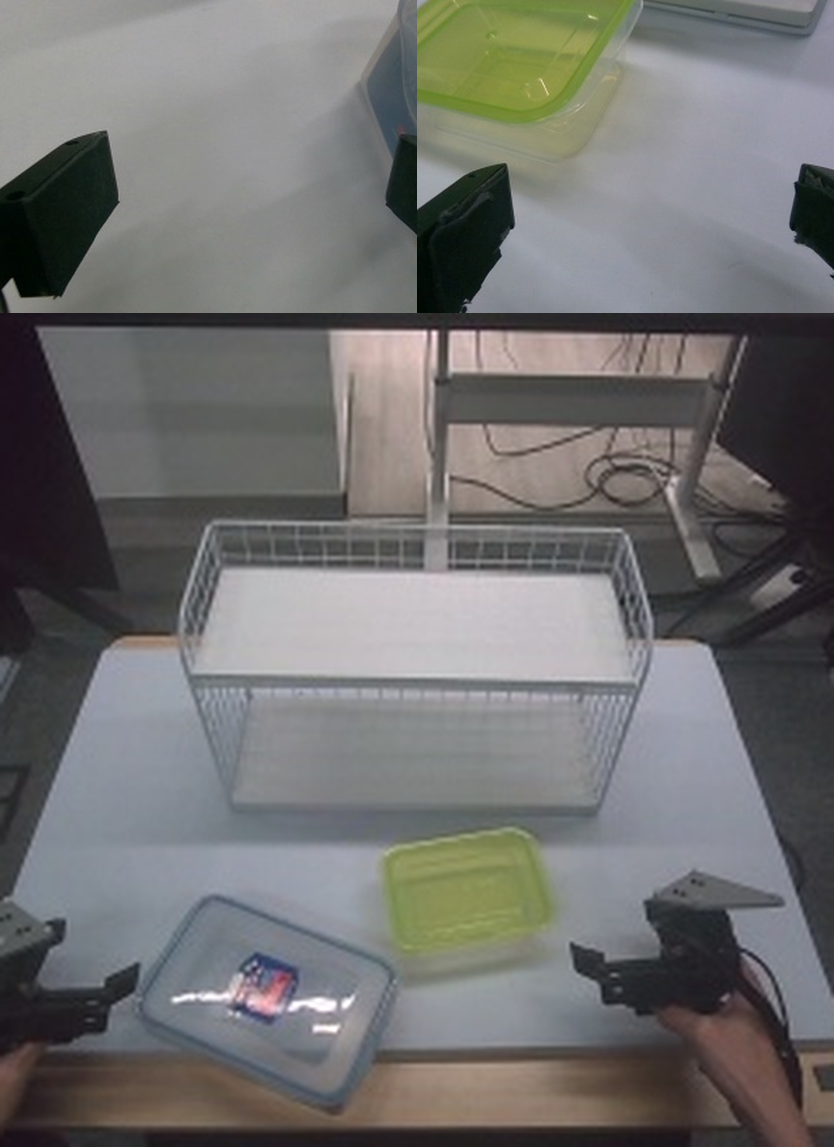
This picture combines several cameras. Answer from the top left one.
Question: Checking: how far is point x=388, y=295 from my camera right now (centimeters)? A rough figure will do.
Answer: Around 11 centimeters.

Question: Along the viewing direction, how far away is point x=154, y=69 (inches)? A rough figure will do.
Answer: Roughly 7 inches from the viewpoint.

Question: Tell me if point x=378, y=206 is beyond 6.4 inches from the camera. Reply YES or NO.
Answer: NO.

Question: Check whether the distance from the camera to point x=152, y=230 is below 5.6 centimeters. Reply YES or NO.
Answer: NO.

